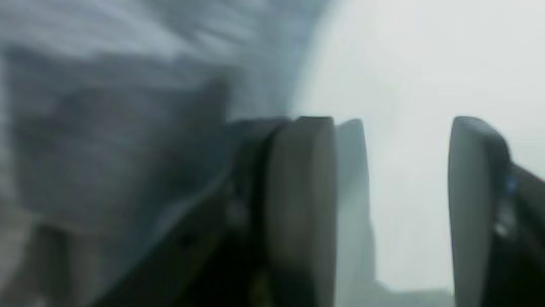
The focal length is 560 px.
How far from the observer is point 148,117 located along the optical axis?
15.4 cm

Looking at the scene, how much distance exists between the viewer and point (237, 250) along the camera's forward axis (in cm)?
8.9

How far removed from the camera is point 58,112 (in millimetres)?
153

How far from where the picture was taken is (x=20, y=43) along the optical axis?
14.7 cm

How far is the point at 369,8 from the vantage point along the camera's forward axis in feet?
0.47

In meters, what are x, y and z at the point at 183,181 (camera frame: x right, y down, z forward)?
(-0.022, 0.008, 0.161)

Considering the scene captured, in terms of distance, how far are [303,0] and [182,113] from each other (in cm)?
4.2

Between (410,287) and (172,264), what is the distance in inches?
4.48

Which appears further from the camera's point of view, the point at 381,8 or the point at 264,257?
the point at 381,8

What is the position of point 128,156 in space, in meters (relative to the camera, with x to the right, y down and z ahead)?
(-0.035, 0.001, 0.157)

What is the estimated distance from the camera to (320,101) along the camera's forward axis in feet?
0.50

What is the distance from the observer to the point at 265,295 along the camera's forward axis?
9.3cm

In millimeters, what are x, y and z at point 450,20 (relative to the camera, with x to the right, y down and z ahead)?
(47, -36, 146)

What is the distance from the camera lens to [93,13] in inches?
5.71

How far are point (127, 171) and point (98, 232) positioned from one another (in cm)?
1.9

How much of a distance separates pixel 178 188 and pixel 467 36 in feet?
0.29

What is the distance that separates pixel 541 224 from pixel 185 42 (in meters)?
0.10

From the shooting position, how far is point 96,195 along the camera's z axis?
0.16m

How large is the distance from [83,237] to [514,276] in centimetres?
12.1
